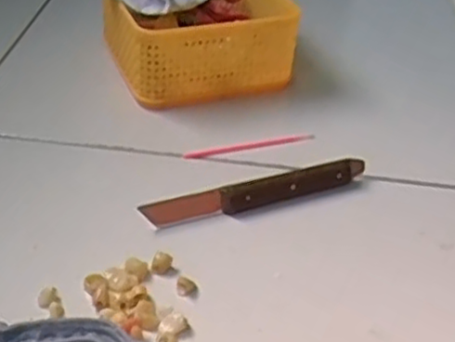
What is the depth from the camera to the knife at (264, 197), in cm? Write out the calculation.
Edges: (146, 220), (364, 168)
Real size parallel to the image plane ≈ 14.0 cm
Apparent size = √((364 - 146)² + (220 - 168)²) = 224 px
Focal length ≈ 700 px
Depth = focal length · real size / apparent size = 700 · 14.0 / 224 = 43.8 cm
